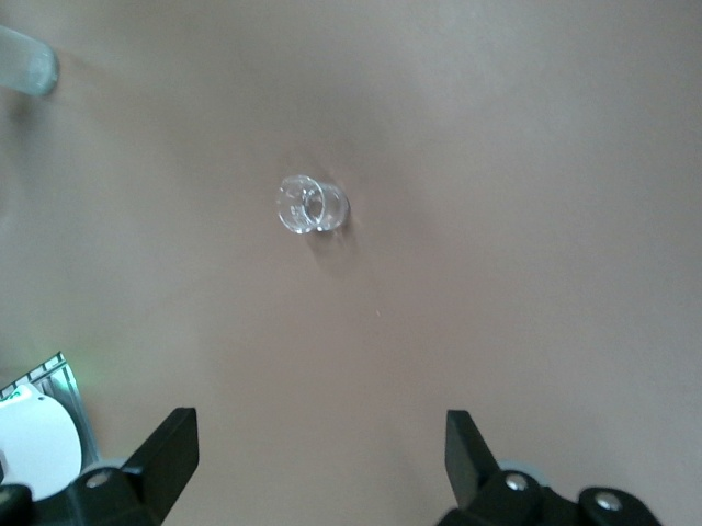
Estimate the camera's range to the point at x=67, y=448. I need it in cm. 55.8 centimeters.
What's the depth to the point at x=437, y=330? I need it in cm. 38.6 centimeters.
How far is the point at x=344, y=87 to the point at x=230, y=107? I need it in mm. 136 millimeters.
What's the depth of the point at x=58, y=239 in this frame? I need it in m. 0.584 meters.
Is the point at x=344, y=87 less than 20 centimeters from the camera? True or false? False.
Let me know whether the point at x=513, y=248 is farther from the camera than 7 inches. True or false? True.
